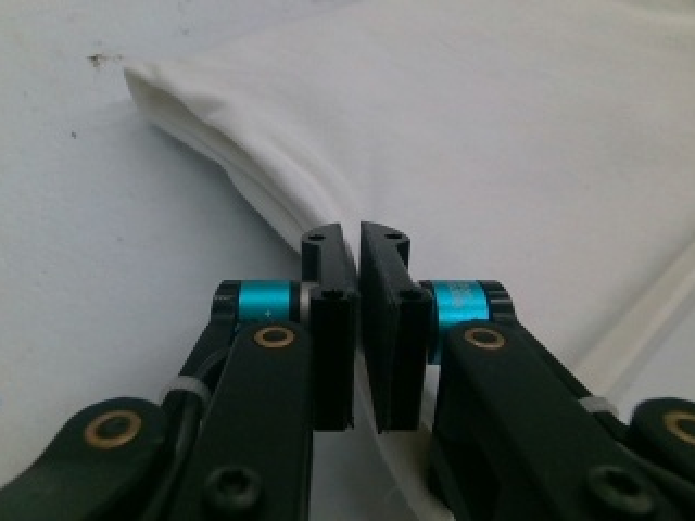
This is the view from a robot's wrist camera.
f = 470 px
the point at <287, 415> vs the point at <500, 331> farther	the point at <500, 331>
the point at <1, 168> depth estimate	14.2 cm
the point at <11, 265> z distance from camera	12.5 cm
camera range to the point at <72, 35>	18.6 cm
